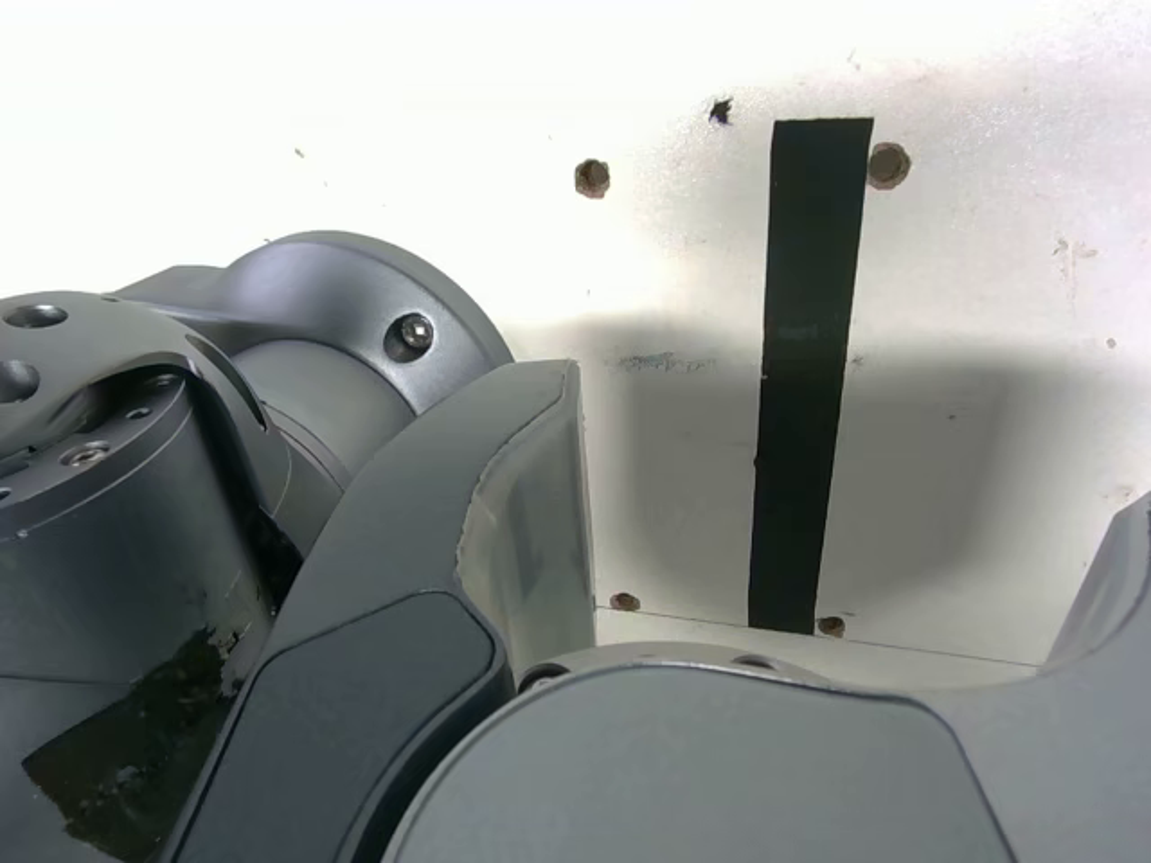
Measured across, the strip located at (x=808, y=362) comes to 2.0 cm.
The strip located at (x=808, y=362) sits 17.5 cm from the camera.
